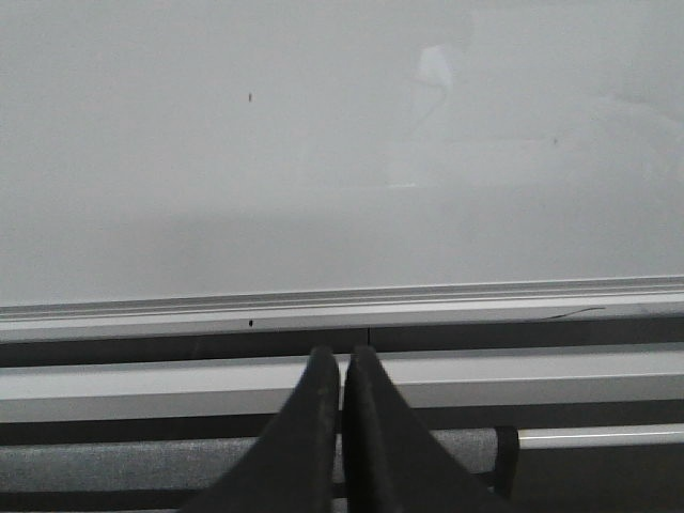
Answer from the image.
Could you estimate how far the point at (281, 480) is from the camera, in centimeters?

The camera is 6.6 cm from the point at (281, 480).

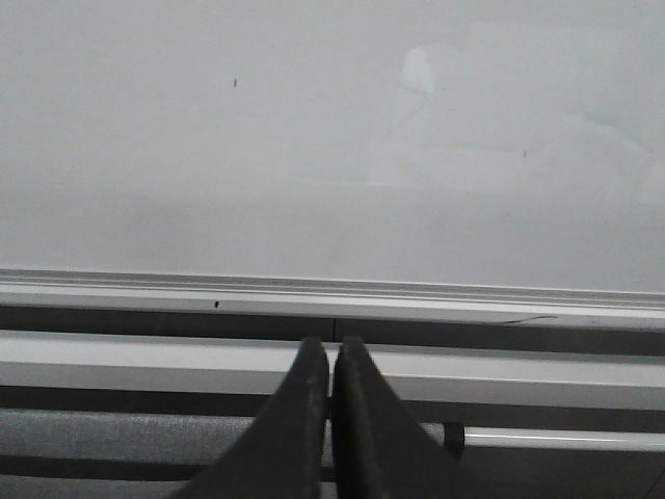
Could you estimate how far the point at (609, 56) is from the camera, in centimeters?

The camera is 21.1 cm from the point at (609, 56).

